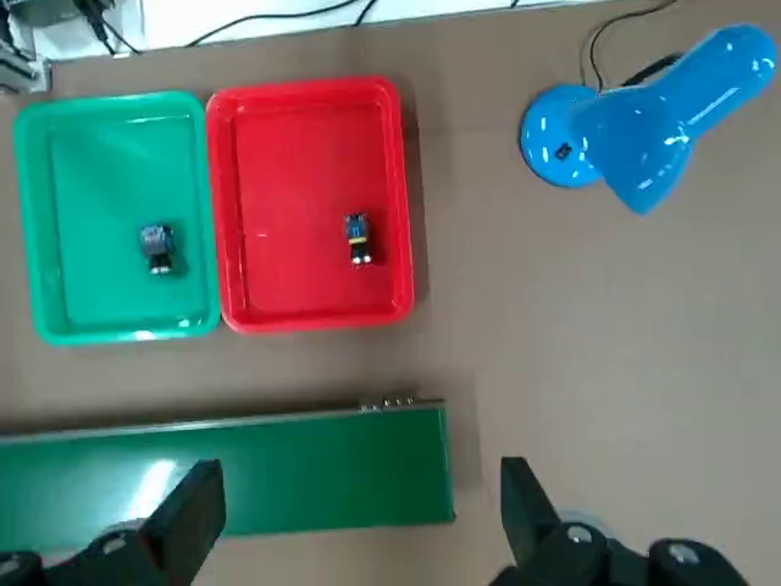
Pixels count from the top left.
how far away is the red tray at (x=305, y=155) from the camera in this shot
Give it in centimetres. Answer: 65.9 cm
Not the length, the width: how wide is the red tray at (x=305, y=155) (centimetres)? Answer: 26.1 cm
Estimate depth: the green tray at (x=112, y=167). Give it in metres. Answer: 0.665 m
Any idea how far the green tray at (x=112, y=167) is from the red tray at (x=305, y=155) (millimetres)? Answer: 276 mm
